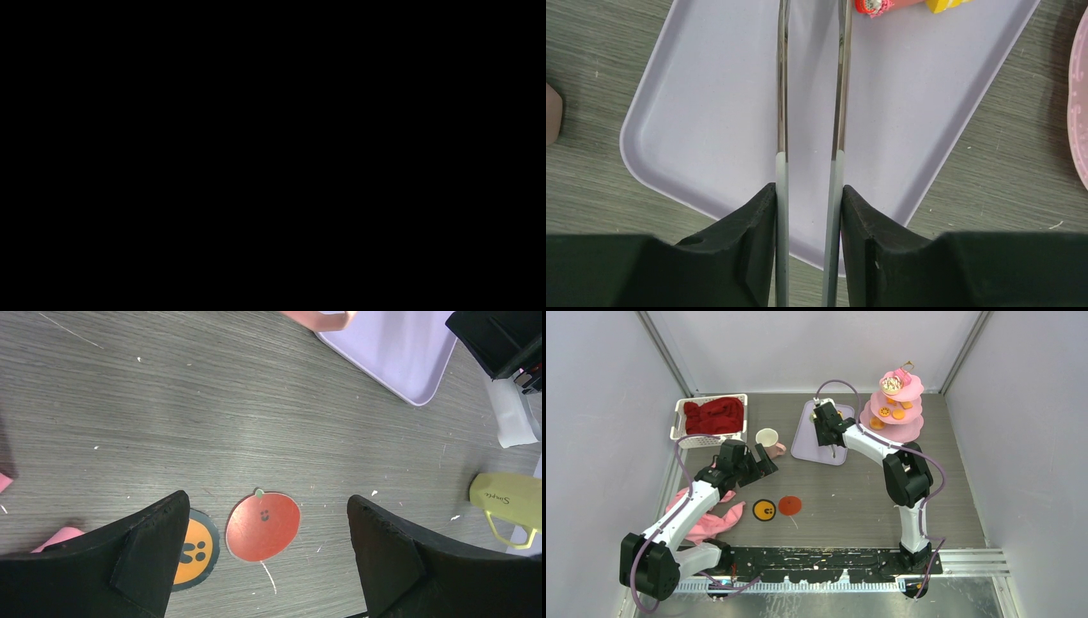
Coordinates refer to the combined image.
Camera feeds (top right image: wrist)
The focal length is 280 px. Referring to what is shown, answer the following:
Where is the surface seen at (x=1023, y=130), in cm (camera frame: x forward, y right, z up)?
(21.5, 16.4, 2.1)

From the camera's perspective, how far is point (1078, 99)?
19.7 cm

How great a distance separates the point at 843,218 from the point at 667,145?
0.17 meters

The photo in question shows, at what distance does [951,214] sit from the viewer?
22.5 centimetres

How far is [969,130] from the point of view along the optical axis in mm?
214

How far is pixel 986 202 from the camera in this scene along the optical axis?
0.733ft

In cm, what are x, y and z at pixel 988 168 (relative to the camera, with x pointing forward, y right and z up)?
(21.9, 14.0, -0.9)

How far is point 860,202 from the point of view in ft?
0.37

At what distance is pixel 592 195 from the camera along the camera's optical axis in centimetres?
21.9

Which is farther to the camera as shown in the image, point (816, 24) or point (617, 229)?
point (617, 229)

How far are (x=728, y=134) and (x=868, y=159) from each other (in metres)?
0.11

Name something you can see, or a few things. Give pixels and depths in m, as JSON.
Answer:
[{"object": "lilac tray", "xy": [706, 115], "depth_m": 0.208}, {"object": "tweezers", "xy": [781, 96], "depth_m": 0.206}]

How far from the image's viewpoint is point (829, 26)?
19.9 centimetres

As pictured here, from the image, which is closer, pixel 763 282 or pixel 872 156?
pixel 763 282

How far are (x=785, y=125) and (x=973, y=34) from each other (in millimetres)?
154

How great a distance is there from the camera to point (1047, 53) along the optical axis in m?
0.21

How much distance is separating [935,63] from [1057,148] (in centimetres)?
12.1
